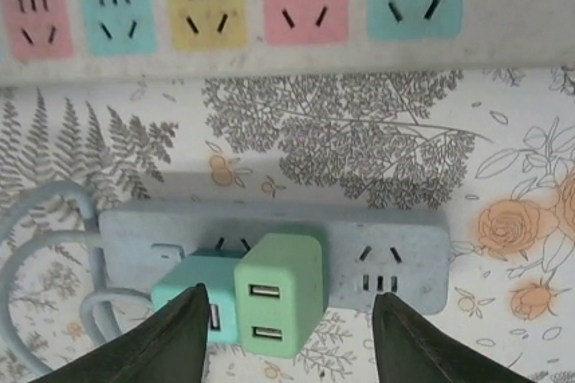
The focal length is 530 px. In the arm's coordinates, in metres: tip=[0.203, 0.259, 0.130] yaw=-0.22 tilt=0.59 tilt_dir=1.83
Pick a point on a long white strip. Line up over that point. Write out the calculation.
Long white strip: at (253, 43)
Where the gripper would land: (365, 195)
Error right in the picture ~ -0.044 m
Error up in the picture ~ 0.069 m
Picture right, in the arm's axes = (cos(yaw), sin(yaw)) = (cos(-0.22), sin(-0.22)) = (0.976, -0.218)
Picture up, in the arm's axes = (-sin(yaw), cos(yaw)) = (0.218, 0.976)
Move = error right * picture right + error up * picture up = -0.044 * (0.976, -0.218) + 0.069 * (0.218, 0.976) = (-0.028, 0.077) m
Goal = tip + move = (0.203, 0.259) + (-0.028, 0.077) = (0.175, 0.336) m
Distance to move = sqrt((-0.028)**2 + 0.077**2) = 0.082 m
Lined up before moving (within 0.02 m)? 0.082 >= 0.02, so no
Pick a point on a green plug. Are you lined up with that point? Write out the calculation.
Green plug: at (278, 267)
Where the gripper would land: (365, 195)
Error right in the picture ~ -0.019 m
Error up in the picture ~ -0.008 m
Picture right, in the arm's axes = (cos(yaw), sin(yaw)) = (cos(-0.22), sin(-0.22)) = (0.976, -0.218)
Picture up, in the arm's axes = (-sin(yaw), cos(yaw)) = (0.218, 0.976)
Move = error right * picture right + error up * picture up = -0.019 * (0.976, -0.218) + (-0.008) * (0.218, 0.976) = (-0.020, -0.004) m
Goal = tip + move = (0.203, 0.259) + (-0.020, -0.004) = (0.183, 0.255) m
Distance to move = sqrt((-0.020)**2 + (-0.004)**2) = 0.02040 m
Lined up (within 0.02 m)? 0.02040 >= 0.02, so no
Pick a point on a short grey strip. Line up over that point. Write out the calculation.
Short grey strip: at (401, 264)
Where the gripper would land: (365, 195)
Error right in the picture ~ 0.022 m
Error up in the picture ~ -0.023 m
Picture right, in the arm's axes = (cos(yaw), sin(yaw)) = (cos(-0.22), sin(-0.22)) = (0.976, -0.218)
Picture up, in the arm's axes = (-sin(yaw), cos(yaw)) = (0.218, 0.976)
Move = error right * picture right + error up * picture up = 0.022 * (0.976, -0.218) + (-0.023) * (0.218, 0.976) = (0.016, -0.027) m
Goal = tip + move = (0.203, 0.259) + (0.016, -0.027) = (0.219, 0.232) m
Distance to move = sqrt(0.016**2 + (-0.027)**2) = 0.031 m
Lined up before moving (within 0.02 m)? 0.031 >= 0.02, so no
